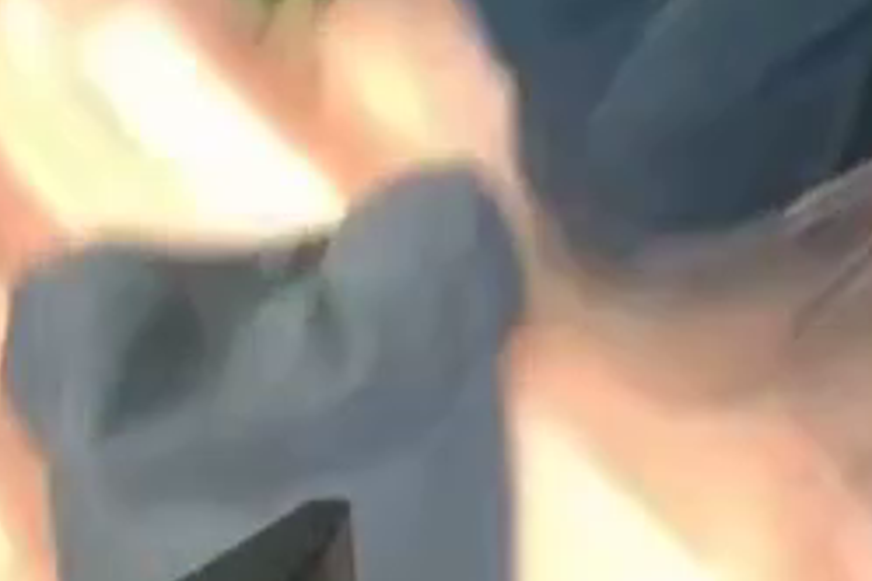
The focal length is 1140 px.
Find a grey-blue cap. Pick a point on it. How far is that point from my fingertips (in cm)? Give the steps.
Where the fingertips would meet: pixel (655, 543), depth ~ 10.9 cm
Grey-blue cap: pixel (271, 425), depth ~ 34.6 cm
Forward = object depth - fingertip depth = 34.6 - 10.9 = 23.7 cm
Right of the fingertips ~ -9.3 cm
Down from the fingertips ~ 0.5 cm
Total distance = sqrt(forward**2 + right**2 + down**2) = sqrt(23.7**2 + (-9.3)**2 + 0.5**2) = 25.5 cm
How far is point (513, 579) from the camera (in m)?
0.375
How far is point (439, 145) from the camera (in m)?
0.492
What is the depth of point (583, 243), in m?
0.435
